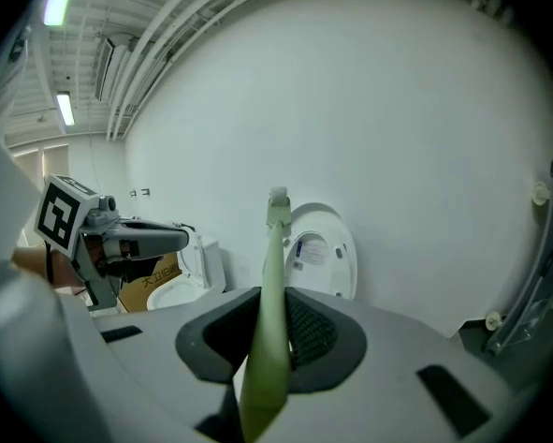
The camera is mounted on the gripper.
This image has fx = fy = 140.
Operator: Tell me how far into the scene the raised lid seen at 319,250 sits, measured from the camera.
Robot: Approximately 25.0 inches.
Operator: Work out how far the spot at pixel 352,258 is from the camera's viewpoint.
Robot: Roughly 20.4 inches from the viewpoint.
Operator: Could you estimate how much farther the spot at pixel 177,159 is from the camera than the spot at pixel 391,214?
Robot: By about 25.5 inches.
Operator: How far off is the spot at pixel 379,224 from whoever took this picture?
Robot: The depth is 21.7 inches.
